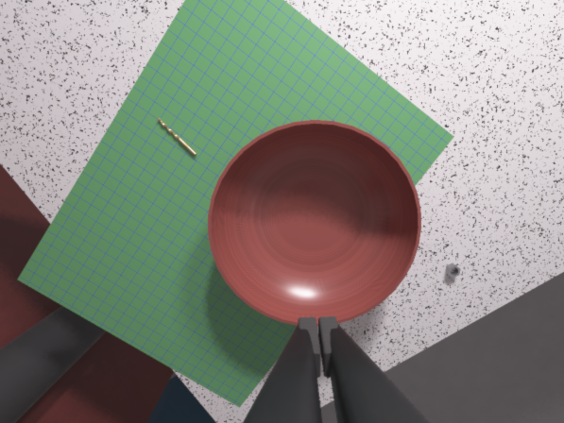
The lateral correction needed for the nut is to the right.
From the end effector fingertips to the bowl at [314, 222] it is 17.9 cm.
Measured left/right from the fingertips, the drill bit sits 12.5 cm left.
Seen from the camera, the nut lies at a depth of 32.4 cm.
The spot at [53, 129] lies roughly 32.5 cm from the fingertips.
